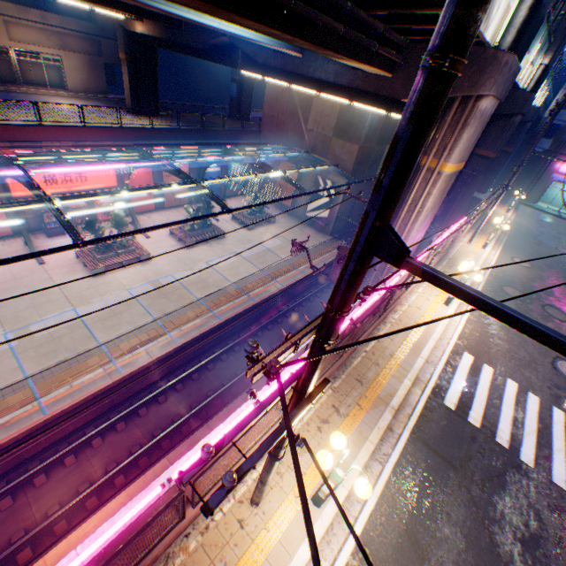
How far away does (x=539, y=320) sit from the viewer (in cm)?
1416

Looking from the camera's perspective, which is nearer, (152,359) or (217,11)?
(217,11)

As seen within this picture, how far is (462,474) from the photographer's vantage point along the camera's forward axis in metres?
7.32

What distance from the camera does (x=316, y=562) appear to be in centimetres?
124

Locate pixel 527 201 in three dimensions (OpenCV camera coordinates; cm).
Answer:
(3111, -1041, 3600)

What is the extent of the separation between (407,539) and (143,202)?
91.5ft

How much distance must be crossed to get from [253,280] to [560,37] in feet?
85.9

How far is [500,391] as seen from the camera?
9875 mm

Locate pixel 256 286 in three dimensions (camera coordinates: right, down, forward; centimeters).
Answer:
(-196, 23, 2122)

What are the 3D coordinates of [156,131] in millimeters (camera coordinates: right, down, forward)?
(-10468, -12511, 23344)

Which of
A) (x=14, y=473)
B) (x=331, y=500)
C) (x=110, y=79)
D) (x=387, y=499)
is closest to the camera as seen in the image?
(x=331, y=500)

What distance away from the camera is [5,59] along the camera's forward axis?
3016 centimetres

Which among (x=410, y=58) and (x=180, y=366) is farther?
(x=180, y=366)

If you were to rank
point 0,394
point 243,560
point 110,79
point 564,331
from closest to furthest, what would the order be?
1. point 243,560
2. point 0,394
3. point 564,331
4. point 110,79

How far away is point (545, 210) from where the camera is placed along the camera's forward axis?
112ft

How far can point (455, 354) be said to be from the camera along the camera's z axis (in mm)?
10914

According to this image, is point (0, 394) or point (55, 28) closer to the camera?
point (0, 394)

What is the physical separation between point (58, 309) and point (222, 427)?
14.7 meters

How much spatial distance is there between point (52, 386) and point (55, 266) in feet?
30.9

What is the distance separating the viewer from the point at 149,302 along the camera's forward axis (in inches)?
699

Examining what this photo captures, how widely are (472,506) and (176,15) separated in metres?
17.7

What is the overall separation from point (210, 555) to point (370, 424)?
4.62m

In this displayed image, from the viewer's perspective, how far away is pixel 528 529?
6.62 metres
